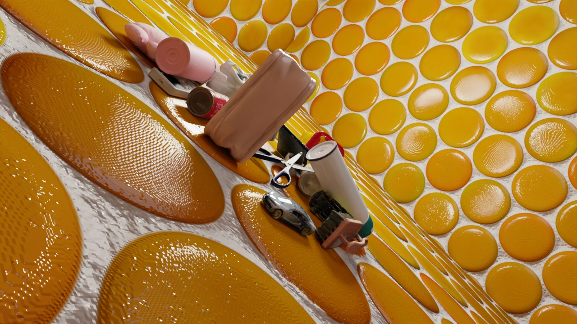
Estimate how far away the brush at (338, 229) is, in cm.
74.0
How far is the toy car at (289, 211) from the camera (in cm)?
64.8
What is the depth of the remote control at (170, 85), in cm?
78.9
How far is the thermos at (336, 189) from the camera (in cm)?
86.1
